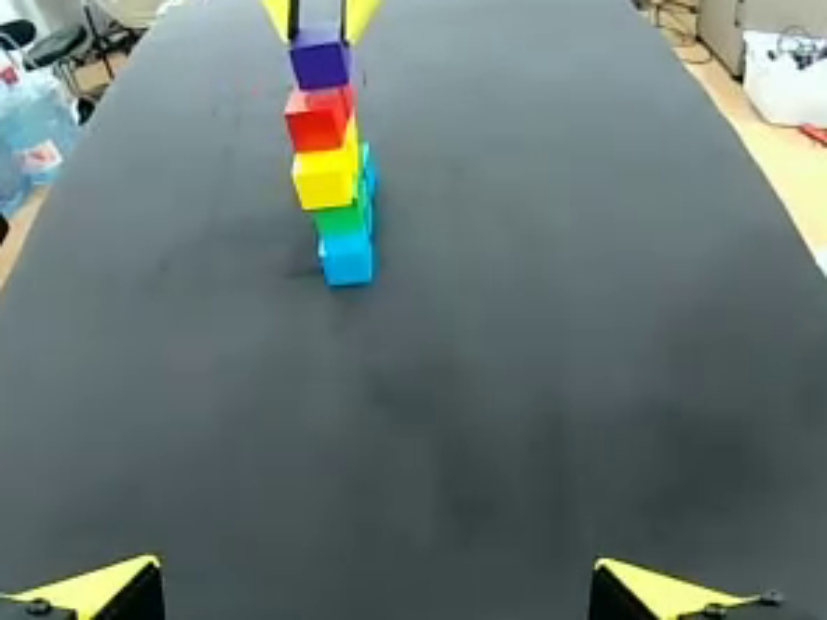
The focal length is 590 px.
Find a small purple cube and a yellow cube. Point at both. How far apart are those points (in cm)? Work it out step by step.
Small purple cube: at (319, 54), depth ≈ 31.5 cm
Yellow cube: at (325, 174), depth ≈ 34.0 cm
Gap across the image ≈ 7.0 cm
Depth gap = 34.0 - 31.5 = 2.5 cm
Distance = √(gap across the image² + depth gap²) = √(7.0² + 2.5²) = 7.4 cm
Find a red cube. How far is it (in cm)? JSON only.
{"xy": [319, 115], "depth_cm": 32.5}
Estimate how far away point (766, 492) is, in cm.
26.6
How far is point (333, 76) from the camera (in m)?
0.329
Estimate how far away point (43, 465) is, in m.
0.359
